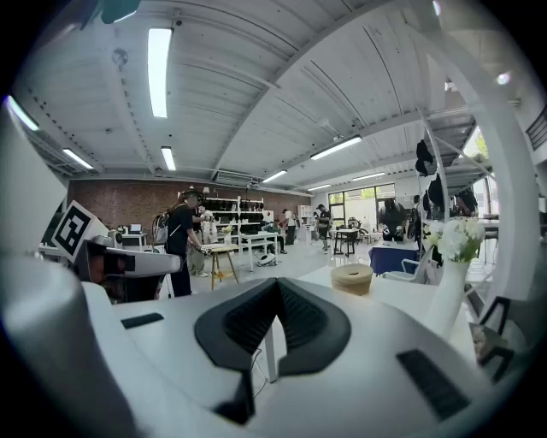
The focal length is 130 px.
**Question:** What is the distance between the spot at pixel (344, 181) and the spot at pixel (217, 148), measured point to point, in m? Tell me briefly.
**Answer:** approx 4.50 m

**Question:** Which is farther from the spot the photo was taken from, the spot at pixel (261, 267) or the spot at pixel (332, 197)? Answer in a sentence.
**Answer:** I'd go with the spot at pixel (332, 197).

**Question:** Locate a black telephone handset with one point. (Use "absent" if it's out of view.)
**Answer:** absent

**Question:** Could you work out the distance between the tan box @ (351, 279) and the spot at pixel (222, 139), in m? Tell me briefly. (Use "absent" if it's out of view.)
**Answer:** Roughly 3.31 m in a straight line.

